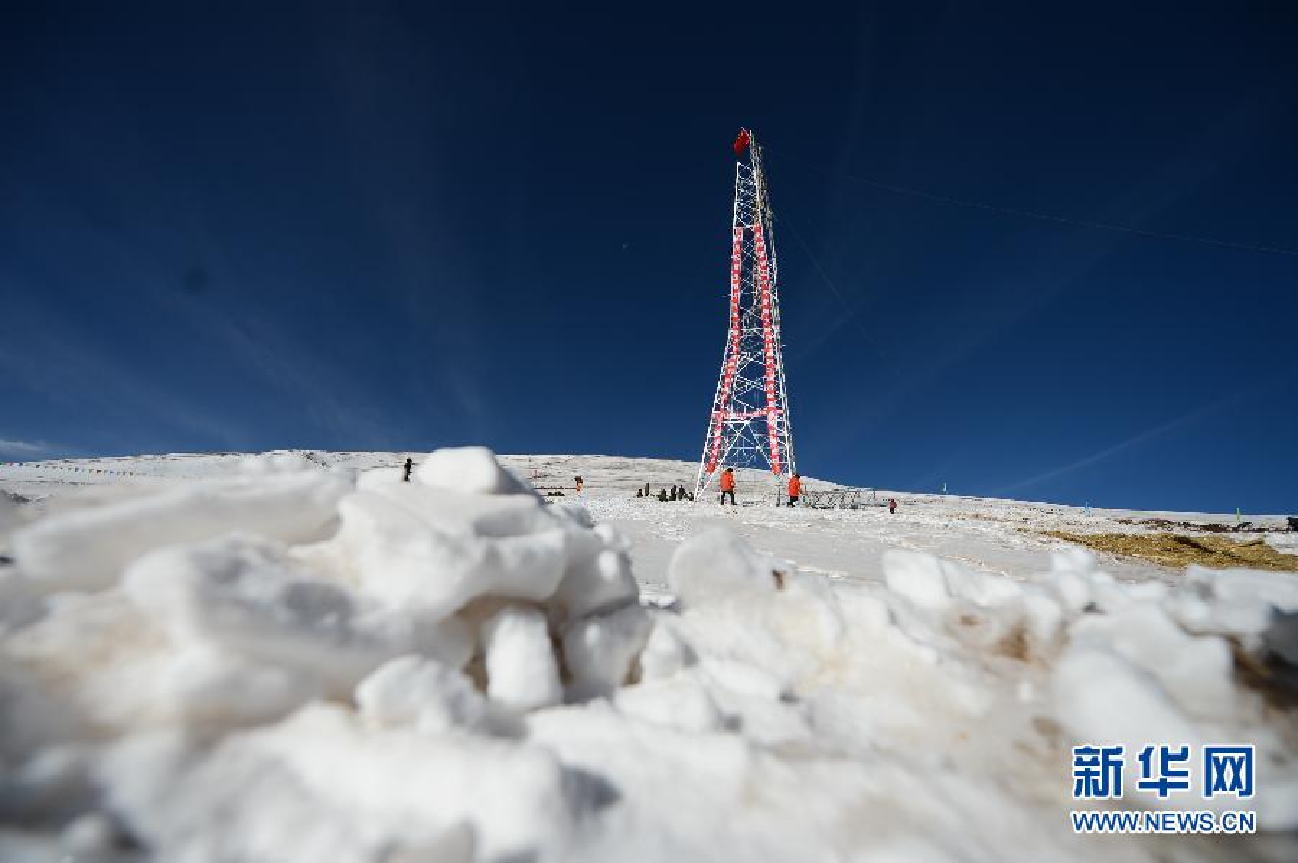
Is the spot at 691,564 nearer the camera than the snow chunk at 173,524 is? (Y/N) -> N.
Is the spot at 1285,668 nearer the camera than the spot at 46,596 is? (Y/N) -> N.
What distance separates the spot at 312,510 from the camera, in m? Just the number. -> 0.477
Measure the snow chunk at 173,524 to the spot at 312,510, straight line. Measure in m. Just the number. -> 0.082
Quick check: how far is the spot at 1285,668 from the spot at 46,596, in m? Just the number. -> 0.824
